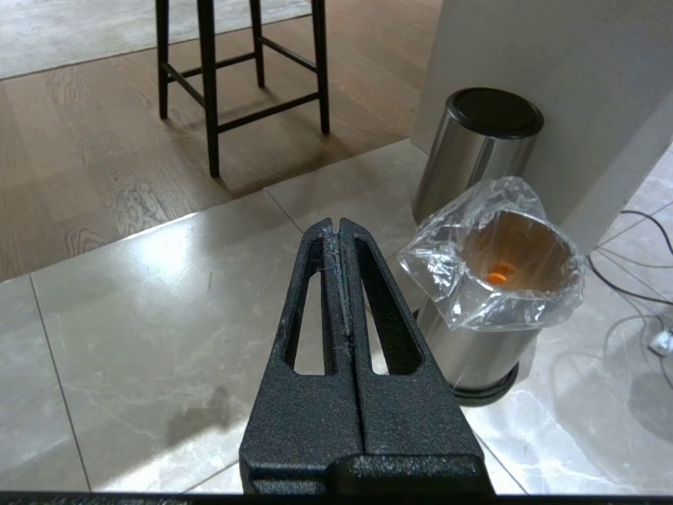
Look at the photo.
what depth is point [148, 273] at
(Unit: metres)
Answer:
The depth is 1.010 m.
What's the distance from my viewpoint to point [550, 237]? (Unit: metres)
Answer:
Roughly 0.764 m from the viewpoint.
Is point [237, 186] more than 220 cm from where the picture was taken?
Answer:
No
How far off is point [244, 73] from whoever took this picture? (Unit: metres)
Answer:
It's about 1.737 m away.
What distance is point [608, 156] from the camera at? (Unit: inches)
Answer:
I'd estimate 38.2 in.
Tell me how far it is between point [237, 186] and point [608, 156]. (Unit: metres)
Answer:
~0.875 m
